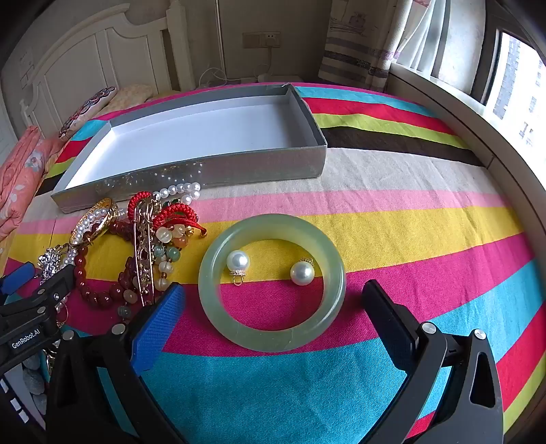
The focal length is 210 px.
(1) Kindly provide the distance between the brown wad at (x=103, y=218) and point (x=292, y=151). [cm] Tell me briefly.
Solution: I can't tell, because I don't see any brown wad.
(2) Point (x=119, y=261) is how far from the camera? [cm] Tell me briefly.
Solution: From the viewpoint of this photo, point (x=119, y=261) is 12.4 centimetres away.
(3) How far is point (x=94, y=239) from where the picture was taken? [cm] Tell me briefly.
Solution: Point (x=94, y=239) appears at a camera distance of 12.4 centimetres.
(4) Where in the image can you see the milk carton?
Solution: I don't see a milk carton.
